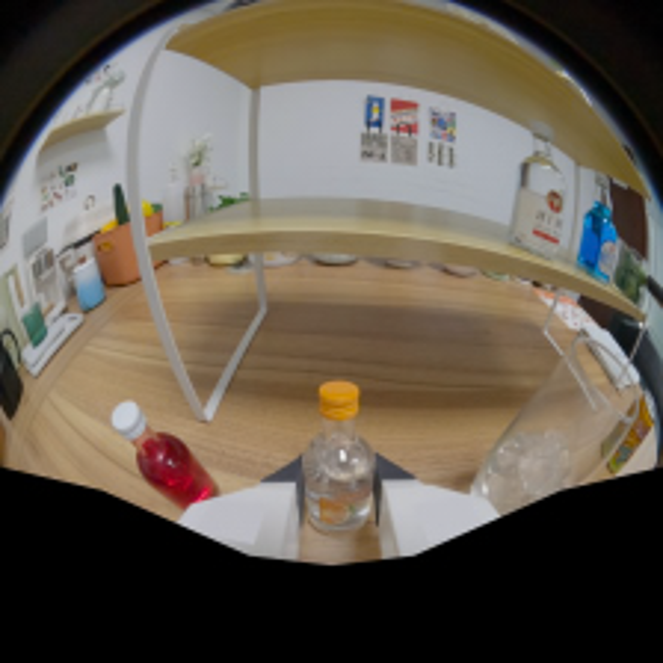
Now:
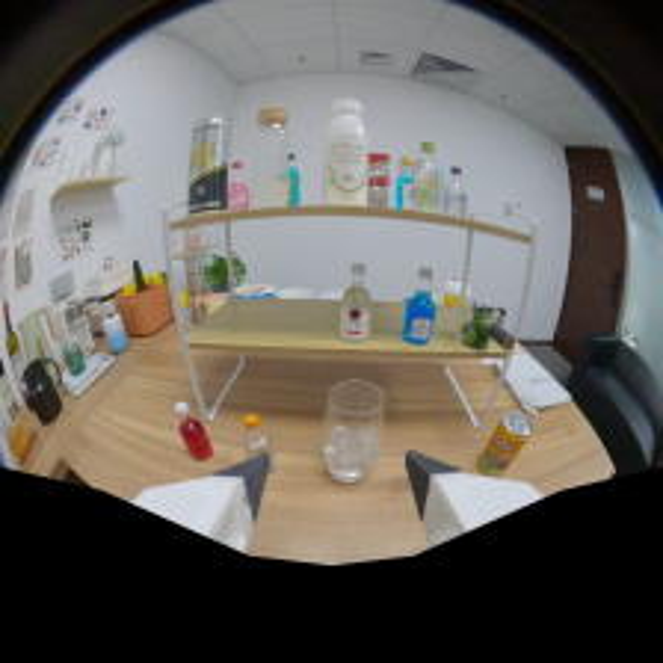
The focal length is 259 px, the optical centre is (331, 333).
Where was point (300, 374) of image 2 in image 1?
[361, 328]
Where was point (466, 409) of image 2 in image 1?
[581, 387]
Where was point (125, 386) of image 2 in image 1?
[87, 355]
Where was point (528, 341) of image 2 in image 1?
hidden
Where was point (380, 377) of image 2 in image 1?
[478, 336]
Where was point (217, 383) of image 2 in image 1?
[221, 344]
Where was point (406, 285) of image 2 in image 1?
hidden
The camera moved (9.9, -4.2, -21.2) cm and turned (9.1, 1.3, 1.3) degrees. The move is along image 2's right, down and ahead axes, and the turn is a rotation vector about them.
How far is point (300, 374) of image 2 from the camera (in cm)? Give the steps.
Match in image 1: (361, 328)
Lens distortion: small
Without the rotation = (361, 328) rotated by (-9.1, -1.3, -1.3) degrees = (356, 369)
Shift in x = 356 - 300 = 56 px
Pixels from centre = 356 - 331 = 25 px
Depth = (focal length * move right - pixels from centre * move ahead) / shift = (259 * 9.9 - 25 * (-21.2)) / 56 = (2564.1 - (-530)) / 56 = 3094.1 / 56 = 55.3 cm
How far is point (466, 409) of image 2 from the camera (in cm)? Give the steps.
Match in image 1: (581, 387)
Lens distortion: too large to triangulate
Depth: about 42.9 cm
